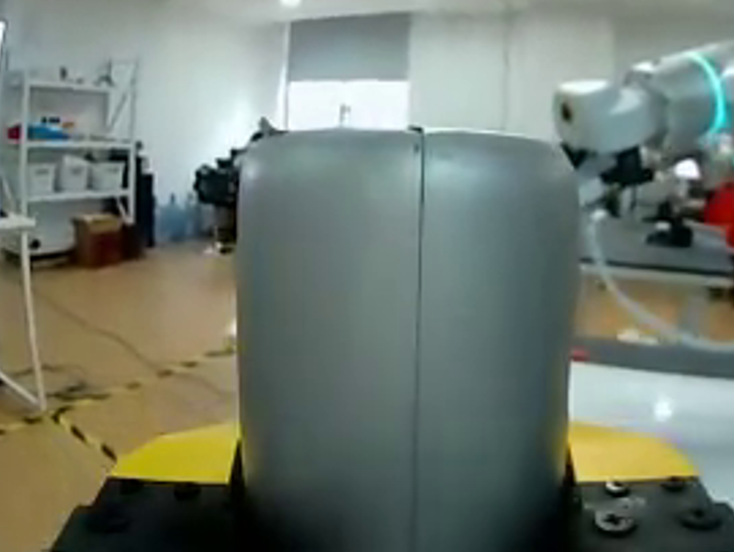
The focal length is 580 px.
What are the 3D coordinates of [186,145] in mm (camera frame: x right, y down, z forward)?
(-1768, -1213, 5292)

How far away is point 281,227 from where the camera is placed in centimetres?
7.5

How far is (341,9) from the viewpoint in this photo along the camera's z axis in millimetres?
5123

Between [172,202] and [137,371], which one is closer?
[137,371]

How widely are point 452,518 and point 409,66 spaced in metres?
5.450

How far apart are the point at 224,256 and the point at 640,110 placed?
4.730 metres

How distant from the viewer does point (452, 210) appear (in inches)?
2.80

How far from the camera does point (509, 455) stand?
76 mm

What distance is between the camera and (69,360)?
2.463 meters

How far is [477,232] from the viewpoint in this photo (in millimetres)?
72

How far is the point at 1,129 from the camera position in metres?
3.920

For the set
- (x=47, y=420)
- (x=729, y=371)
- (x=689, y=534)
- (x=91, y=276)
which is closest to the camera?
(x=689, y=534)

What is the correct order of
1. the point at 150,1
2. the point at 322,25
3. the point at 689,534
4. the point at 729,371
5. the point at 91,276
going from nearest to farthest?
1. the point at 689,534
2. the point at 729,371
3. the point at 91,276
4. the point at 150,1
5. the point at 322,25

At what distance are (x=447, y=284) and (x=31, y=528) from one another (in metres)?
1.706

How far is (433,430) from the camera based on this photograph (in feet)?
0.243

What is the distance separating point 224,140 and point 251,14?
4.306 feet

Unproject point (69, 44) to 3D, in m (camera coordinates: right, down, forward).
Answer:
(-2.603, -1.856, 4.175)

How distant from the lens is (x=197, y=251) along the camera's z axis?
200.77 inches

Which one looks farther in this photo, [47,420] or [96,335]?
[96,335]

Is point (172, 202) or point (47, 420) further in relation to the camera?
point (172, 202)

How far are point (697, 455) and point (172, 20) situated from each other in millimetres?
5538

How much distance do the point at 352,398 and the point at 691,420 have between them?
58.6 cm

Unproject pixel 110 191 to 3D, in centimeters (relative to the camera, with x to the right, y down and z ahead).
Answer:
(-222.4, -65.3, 458.9)
